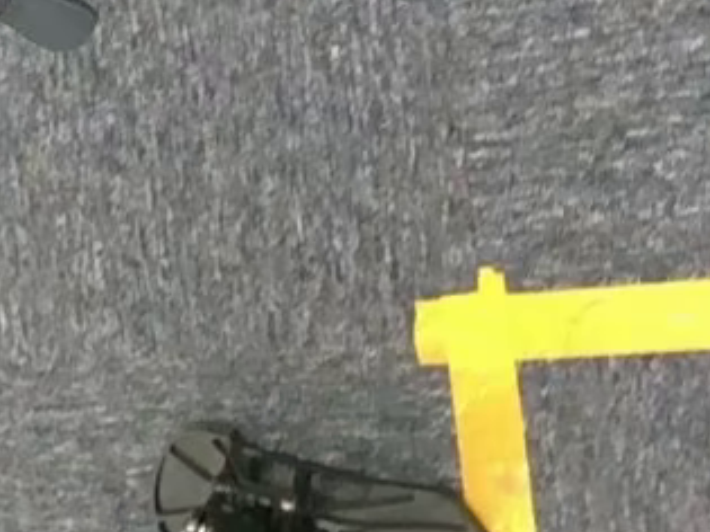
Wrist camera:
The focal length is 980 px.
lens-to-point at (449, 467) distance (mm): 505
the point at (463, 219) distance from lens (mm): 496
the point at (170, 228) ↔ the point at (449, 467) distance (mm): 191
3D dist the point at (542, 16) to the point at (431, 370) (mm): 182
sensor-to-point at (170, 228) distance (mm): 527
straight-line distance the point at (463, 219) to the point at (336, 517) (mm): 164
the point at (593, 194) z distance from camera (mm): 484
